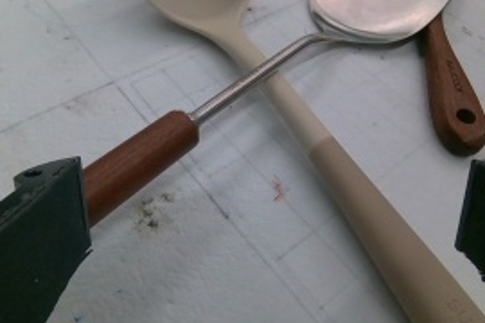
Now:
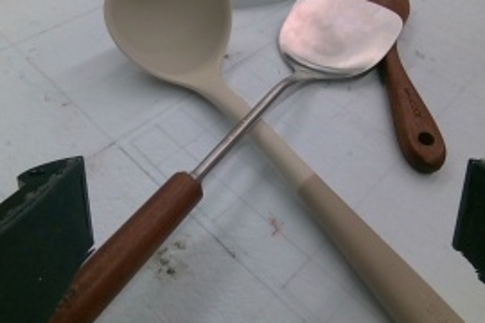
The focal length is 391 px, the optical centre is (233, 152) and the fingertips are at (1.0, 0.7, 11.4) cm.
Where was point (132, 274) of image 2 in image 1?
[103, 214]
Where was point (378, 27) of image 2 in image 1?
out of view
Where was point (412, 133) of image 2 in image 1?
[450, 109]
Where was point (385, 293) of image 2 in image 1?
[399, 279]
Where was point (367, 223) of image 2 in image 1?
[386, 197]
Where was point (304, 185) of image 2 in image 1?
[318, 148]
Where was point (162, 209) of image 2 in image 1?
[149, 146]
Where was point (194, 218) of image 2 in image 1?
[188, 170]
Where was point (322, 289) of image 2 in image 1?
[324, 267]
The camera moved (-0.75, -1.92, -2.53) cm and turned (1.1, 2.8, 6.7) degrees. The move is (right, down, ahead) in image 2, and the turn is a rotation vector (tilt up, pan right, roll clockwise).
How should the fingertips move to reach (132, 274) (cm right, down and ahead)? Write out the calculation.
In image 1: (103, 214)
Lens distortion: small
With the camera's turn undone = (103, 214) rotated by (-1.1, -2.8, -6.7) degrees = (90, 239)
Shift in x = 90 − 132 = -42 px
Pixels from centre = 90 − 233 = -143 px
Depth = (focal length × move right − pixels from centre × move ahead) / shift = (391 × (-0.75) − (-143) × (-2.53)) / (-42) = (-293.25 − 361.79) / (-42) = -655.04 / (-42) = 15.6 cm
Right of the camera = (x − centre x) × depth / focal length = (132 − 233) × 15.6 / 391 = -4.0 cm
Down from the camera = (y − centre y) × depth / focal length = (274 − 152) × 15.6 / 391 = 4.9 cm
From the fingertips = (right, down, depth) − fingertips = (-4.0, 4.9, 15.6) − (1.0, 0.7, 11.4) = (-5.0, 4.2, 4.2) cm
Would closing now pinch that exact spot? no
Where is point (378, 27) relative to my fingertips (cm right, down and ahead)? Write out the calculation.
In image 1: out of view, so can't triangulate
Estimated depth ≈ 28.1 cm
Right of the camera = (x − centre x) × depth / focal length = (378 − 233) × 28.1 / 391 = 10.4 cm
Down from the camera = (y − centre y) × depth / focal length = (27 − 152) × 28.1 / 391 = -9.0 cm
From the fingertips = (right, down, depth) − fingertips = (10.4, -9.0, 28.1) − (1.0, 0.7, 11.4) = (9.4, -9.7, 16.7) cm
Would closing now pinch that exact spot? no
